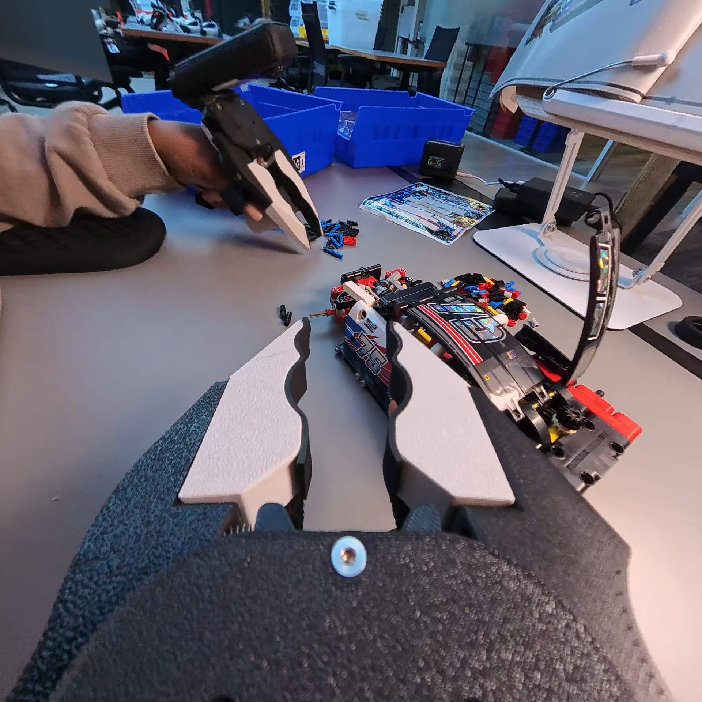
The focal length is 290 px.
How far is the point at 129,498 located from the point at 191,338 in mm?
216

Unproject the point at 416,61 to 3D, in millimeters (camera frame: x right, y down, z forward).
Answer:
(592, -2628, 2671)

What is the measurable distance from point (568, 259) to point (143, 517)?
1.614 feet

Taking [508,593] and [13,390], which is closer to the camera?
[508,593]

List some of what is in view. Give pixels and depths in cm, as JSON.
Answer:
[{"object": "partly built Lego race car", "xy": [471, 342], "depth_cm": 17.7}, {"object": "raised curved black panel", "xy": [600, 285], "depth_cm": 14.4}, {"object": "booklet stand", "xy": [569, 265], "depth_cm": 37.6}]

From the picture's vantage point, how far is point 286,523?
0.188 feet

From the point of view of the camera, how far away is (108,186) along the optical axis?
0.985 ft

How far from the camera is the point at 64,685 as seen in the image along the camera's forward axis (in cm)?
3.9

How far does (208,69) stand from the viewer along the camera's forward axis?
0.845ft

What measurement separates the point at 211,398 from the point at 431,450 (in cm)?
6.4

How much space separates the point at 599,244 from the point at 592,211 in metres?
0.37

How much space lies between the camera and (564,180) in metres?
0.38

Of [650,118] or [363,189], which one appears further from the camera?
[363,189]

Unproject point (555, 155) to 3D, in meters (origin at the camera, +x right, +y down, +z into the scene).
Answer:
(2.664, -2.550, 3.843)

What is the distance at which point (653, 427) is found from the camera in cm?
23.0

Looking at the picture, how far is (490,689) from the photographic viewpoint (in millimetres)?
37

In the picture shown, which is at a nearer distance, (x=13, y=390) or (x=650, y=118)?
(x=13, y=390)

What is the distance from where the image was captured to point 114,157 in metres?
0.29
